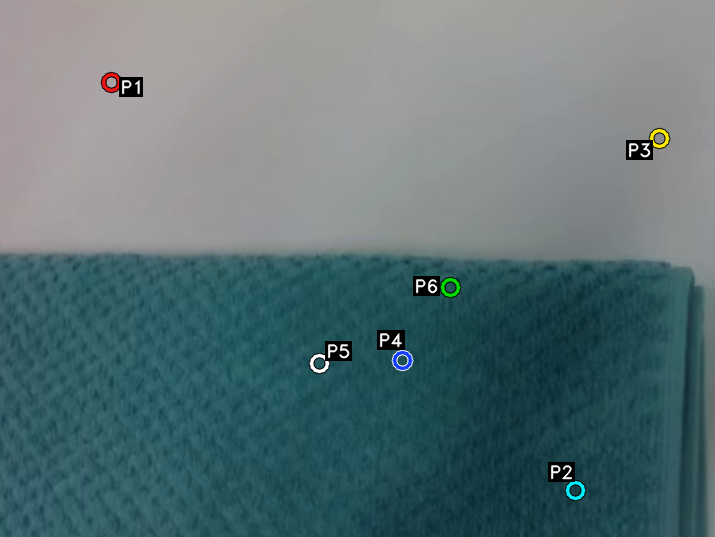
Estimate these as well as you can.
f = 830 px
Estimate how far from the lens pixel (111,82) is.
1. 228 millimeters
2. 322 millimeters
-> 2
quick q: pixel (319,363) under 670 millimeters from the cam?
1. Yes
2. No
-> 1
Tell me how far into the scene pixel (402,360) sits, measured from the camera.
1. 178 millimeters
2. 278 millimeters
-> 2
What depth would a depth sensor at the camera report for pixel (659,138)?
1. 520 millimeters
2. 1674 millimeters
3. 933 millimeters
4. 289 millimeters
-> 4
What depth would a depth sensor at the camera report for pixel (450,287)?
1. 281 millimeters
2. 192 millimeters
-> 1
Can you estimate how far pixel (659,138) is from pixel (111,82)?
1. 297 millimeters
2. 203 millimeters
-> 2
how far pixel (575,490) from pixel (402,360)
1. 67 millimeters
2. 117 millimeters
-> 1
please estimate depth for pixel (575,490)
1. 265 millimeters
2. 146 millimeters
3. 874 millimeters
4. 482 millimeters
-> 1
